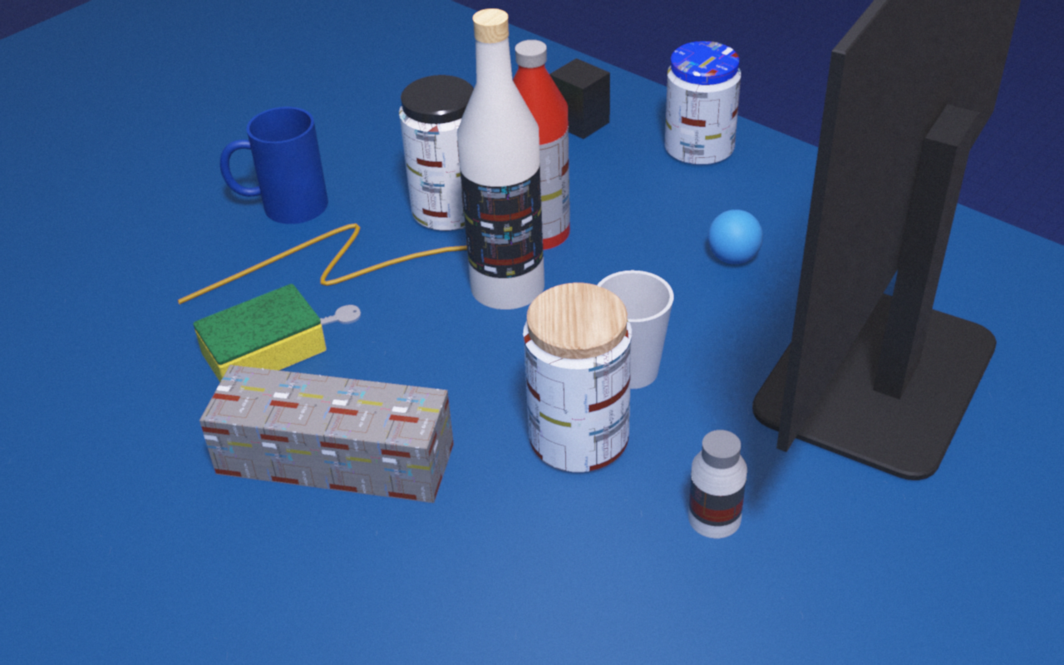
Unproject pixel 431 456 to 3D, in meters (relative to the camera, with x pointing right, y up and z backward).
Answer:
(-0.084, -0.103, -1.030)

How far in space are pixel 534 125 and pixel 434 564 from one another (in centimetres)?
40.9

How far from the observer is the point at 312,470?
1.06 metres

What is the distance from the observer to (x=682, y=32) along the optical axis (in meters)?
3.04

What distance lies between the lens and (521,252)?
3.946 ft

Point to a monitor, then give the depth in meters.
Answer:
(885, 229), 0.939 meters

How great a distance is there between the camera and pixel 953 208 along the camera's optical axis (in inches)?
40.11

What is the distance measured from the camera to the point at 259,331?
1.17 meters

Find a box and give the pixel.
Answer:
[329, 432]

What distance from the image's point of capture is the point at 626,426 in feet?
3.52

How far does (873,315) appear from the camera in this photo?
120.4 centimetres

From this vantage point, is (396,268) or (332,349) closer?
(332,349)

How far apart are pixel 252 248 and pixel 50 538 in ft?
1.33

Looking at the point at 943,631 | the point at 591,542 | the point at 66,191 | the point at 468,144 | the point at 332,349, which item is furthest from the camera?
the point at 66,191

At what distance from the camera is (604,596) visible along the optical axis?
982mm

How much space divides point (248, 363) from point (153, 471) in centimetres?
13.4

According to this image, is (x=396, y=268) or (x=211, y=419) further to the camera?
(x=396, y=268)

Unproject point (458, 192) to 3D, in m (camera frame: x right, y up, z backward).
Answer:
(-0.078, 0.148, -1.309)

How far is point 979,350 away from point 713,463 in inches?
13.62
